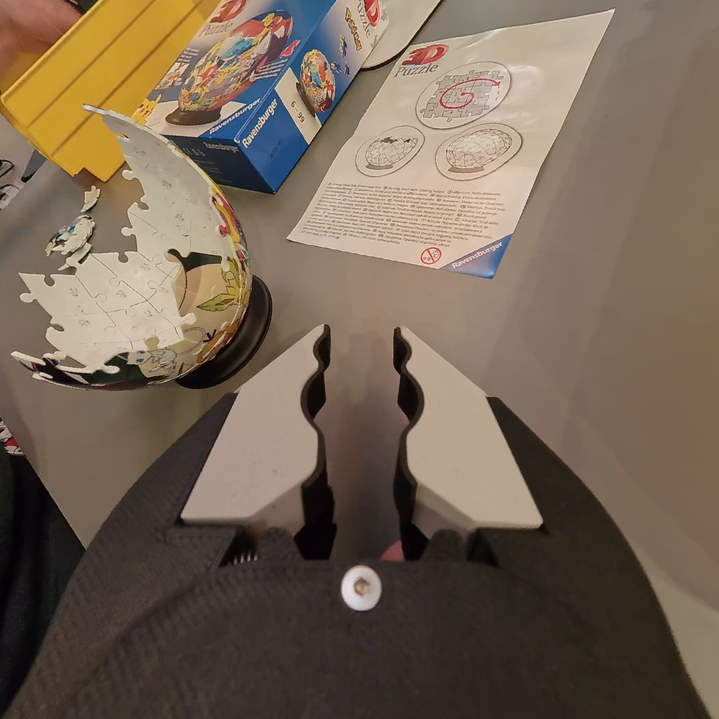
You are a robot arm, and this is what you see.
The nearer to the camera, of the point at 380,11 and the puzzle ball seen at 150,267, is the puzzle ball seen at 150,267.
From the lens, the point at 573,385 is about 5 inches away.
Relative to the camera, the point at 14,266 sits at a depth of 17 inches.
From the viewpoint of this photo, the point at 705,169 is 6 inches away.
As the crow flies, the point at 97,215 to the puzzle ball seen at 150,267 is 10 inches.
